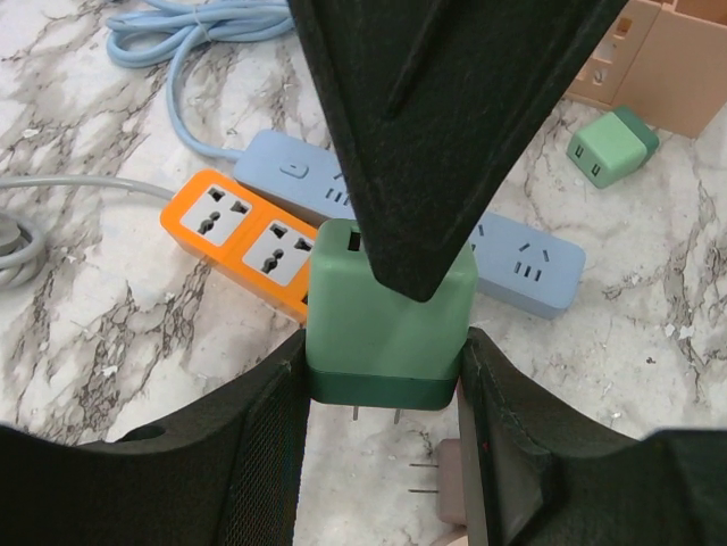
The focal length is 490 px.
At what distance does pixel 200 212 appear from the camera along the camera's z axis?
31.7 centimetres

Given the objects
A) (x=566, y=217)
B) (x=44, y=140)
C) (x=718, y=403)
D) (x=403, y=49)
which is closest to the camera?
(x=403, y=49)

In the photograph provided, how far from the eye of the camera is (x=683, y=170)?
33.5 cm

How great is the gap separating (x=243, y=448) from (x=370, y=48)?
0.069m

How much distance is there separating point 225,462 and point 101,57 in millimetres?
443

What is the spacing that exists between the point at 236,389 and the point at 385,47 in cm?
6.8

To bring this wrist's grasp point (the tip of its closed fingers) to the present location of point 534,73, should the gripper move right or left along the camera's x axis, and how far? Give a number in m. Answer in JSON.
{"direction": "right", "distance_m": 0.020}

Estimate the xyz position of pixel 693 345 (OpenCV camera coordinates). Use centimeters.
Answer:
(20.6, 4.5, 28.7)

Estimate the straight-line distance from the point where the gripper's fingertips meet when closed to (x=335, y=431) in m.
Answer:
0.157

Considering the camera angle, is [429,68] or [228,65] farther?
[228,65]

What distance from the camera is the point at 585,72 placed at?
344 millimetres

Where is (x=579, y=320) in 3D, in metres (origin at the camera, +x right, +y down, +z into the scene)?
(0.137, 0.030, 0.299)

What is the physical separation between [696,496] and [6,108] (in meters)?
0.496

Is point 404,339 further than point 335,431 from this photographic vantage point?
No

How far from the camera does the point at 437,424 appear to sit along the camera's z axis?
11.14 inches

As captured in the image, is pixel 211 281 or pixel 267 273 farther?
pixel 211 281

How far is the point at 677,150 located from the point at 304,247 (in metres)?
0.279

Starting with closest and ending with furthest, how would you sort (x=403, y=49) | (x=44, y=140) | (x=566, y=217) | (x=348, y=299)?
(x=403, y=49) < (x=348, y=299) < (x=566, y=217) < (x=44, y=140)

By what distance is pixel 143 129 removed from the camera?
386 millimetres

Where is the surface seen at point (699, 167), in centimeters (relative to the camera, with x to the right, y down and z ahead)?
(24.4, -7.7, 33.5)

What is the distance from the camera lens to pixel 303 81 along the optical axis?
393 millimetres

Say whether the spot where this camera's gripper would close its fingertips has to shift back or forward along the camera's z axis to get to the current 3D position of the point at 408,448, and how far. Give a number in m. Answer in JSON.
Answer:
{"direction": "forward", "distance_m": 0.130}

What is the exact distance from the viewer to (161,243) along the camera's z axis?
34.6 centimetres

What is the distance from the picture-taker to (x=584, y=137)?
0.325 metres

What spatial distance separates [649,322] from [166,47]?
1.336 ft

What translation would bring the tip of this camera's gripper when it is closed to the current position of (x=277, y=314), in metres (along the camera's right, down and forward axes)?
(-0.061, 0.006, 0.170)

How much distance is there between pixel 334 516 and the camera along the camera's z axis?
26.9 cm
